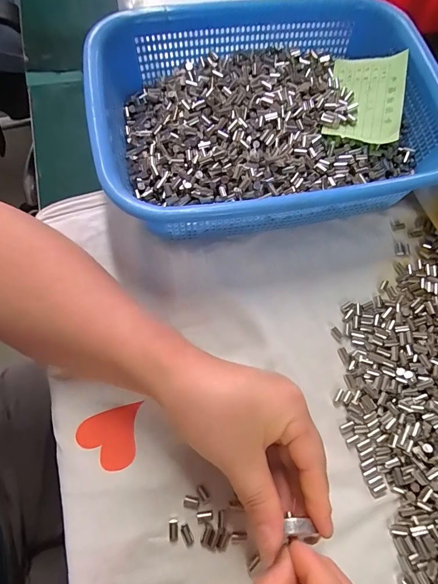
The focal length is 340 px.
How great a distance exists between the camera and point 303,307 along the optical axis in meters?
0.285

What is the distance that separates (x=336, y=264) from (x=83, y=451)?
24.8 centimetres

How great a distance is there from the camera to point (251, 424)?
19.2 centimetres

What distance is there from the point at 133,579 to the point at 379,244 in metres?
0.316

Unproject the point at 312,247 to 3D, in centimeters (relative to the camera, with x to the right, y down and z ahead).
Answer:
(8.4, -3.9, 30.2)

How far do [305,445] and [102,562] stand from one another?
156 millimetres

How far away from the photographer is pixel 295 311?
28.4 centimetres

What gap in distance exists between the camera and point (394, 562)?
227 millimetres

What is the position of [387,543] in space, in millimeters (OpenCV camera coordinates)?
(117, 175, 230)

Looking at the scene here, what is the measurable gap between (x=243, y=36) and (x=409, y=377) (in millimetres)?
335

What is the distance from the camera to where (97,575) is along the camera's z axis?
22.1 centimetres

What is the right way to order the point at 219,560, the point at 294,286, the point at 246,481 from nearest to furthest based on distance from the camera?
the point at 246,481, the point at 219,560, the point at 294,286

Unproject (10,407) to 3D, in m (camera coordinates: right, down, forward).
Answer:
(-0.226, 0.126, 0.384)

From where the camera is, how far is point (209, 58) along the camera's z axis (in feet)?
1.058

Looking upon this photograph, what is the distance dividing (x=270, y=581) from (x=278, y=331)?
15.8cm

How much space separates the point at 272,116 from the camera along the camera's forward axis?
0.298 meters

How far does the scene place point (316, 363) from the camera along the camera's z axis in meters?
0.272

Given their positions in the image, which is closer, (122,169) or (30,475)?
(122,169)

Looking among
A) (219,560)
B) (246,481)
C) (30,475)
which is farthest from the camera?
(30,475)

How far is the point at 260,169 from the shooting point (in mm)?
287

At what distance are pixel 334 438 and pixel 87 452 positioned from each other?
18.0 centimetres

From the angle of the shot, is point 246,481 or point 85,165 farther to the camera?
point 85,165

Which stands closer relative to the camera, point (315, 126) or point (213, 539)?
point (213, 539)
